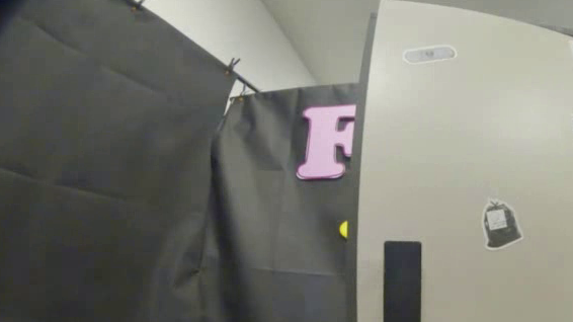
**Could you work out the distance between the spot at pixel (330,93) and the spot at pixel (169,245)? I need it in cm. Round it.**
Approximately 90 cm

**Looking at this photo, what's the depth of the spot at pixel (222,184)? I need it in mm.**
Approximately 1223 mm

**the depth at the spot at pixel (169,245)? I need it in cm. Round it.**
Approximately 103 cm

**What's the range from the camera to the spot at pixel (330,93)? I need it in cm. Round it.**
Approximately 134 cm

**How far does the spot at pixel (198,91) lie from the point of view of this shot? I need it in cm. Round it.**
Approximately 130 cm

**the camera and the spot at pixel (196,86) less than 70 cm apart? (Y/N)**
N

